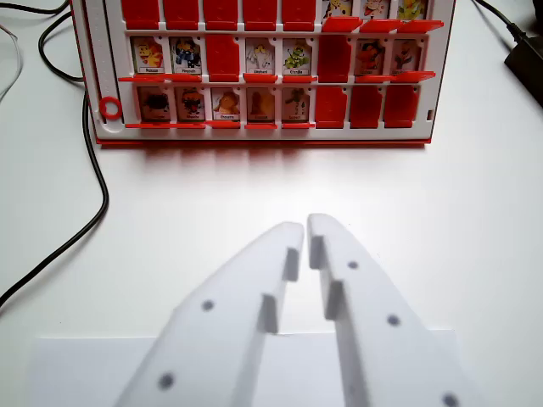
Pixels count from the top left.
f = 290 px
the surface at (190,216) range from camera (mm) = 247
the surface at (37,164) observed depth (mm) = 264
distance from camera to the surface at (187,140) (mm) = 275
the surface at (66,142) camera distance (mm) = 275
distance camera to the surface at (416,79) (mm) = 245
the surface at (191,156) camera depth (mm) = 274
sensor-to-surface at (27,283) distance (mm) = 219
